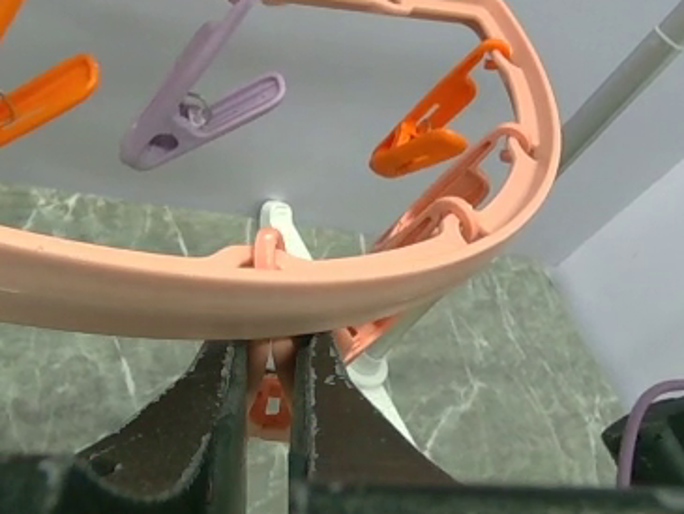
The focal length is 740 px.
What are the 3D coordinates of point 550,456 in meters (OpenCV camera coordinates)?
(0.218, 0.210, 0.780)

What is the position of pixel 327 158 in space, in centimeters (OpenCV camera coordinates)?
(-1.5, -9.6, 71.9)

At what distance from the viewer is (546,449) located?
78.5cm

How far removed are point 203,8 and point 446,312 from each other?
44.6 centimetres

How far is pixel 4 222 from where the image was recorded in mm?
572

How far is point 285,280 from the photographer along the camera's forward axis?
121 millimetres

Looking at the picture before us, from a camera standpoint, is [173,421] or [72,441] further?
[72,441]

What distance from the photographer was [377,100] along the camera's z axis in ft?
2.219

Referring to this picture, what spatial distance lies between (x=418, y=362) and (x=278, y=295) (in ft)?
2.124

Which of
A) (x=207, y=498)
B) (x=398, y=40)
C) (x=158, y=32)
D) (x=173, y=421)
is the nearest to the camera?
(x=207, y=498)

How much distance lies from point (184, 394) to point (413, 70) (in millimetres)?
594

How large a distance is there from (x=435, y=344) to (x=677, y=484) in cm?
34.7

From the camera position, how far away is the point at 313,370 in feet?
0.377

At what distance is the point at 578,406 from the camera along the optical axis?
0.870 m

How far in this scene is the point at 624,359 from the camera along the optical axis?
3.249ft

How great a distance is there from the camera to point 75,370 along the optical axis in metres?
0.528

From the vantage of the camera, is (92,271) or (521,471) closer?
(92,271)

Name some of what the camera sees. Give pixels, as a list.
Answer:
- small orange clip (268,400)
- hanger ring (92,287)
